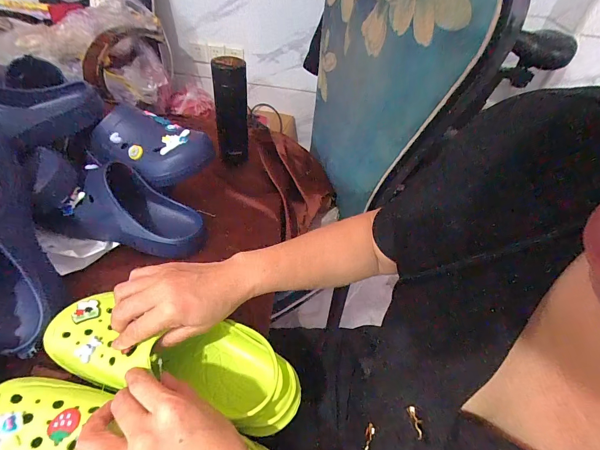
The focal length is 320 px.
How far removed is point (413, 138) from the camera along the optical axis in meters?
0.489

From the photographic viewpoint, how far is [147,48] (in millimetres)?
1235

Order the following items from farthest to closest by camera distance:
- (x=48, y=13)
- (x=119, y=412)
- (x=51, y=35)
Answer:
1. (x=48, y=13)
2. (x=51, y=35)
3. (x=119, y=412)

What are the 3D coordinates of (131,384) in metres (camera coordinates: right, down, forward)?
(-0.145, 0.138, 0.273)

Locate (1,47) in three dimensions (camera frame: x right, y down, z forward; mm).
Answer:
(-1023, -607, 1084)

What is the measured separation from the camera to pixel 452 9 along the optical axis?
0.378m

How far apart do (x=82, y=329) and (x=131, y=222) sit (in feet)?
0.565

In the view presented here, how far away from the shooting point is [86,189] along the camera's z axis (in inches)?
19.15

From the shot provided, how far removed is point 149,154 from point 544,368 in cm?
54.7

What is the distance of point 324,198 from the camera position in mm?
682

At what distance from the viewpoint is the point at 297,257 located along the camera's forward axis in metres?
0.395

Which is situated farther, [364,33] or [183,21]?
[183,21]

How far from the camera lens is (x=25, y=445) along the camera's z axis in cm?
27.0

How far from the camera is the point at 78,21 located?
1.070m

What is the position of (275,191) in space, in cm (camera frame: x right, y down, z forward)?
(-5.0, -6.8, 64.7)

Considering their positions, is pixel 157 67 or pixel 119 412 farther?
pixel 157 67

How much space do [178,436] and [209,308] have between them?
0.112 meters

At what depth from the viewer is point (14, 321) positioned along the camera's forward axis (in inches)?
14.86

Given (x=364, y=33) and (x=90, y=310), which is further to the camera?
(x=364, y=33)

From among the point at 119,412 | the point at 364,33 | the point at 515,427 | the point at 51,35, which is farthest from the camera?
the point at 51,35

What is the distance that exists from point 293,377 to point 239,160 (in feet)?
1.460

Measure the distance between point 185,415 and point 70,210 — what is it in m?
0.382

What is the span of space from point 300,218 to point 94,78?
100.8cm
